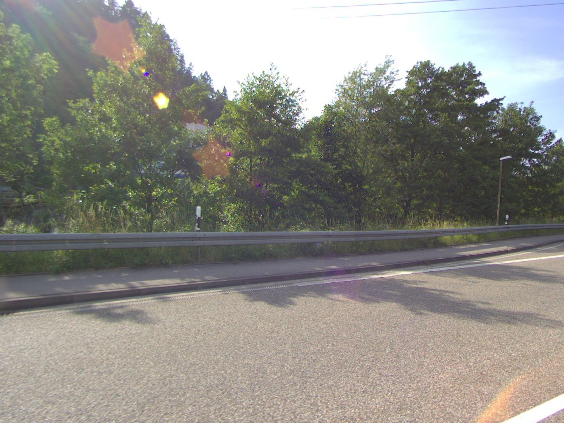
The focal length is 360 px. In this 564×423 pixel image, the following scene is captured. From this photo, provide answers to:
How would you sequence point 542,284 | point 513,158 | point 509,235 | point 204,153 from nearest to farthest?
1. point 542,284
2. point 204,153
3. point 509,235
4. point 513,158

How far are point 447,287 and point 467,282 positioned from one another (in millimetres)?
798

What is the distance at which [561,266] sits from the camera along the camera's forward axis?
1052cm

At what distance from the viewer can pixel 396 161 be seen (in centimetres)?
2550

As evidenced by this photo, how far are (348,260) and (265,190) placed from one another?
683 centimetres

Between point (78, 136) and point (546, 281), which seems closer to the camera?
point (546, 281)

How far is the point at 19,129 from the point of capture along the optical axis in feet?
53.7

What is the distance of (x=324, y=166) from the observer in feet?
58.3

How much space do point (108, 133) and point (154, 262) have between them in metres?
5.20

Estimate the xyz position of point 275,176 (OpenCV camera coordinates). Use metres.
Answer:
(-0.25, -1.27, 13.58)

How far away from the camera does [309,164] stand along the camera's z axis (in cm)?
1568

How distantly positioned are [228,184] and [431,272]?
303 inches

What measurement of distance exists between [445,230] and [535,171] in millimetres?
25091

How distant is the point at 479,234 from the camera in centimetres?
1807

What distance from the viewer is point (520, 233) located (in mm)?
22703

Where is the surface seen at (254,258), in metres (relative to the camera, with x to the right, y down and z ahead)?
(-0.70, 1.15, 9.16)

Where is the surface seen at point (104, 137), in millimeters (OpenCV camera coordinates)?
(-5209, -2089, 10674)

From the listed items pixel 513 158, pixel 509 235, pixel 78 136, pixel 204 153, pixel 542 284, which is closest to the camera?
pixel 542 284

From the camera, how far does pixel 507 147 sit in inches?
1098

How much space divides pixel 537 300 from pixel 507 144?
86.7 feet

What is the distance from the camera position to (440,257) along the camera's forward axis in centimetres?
1152

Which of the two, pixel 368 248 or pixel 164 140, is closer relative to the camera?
pixel 164 140

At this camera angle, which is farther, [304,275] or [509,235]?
[509,235]
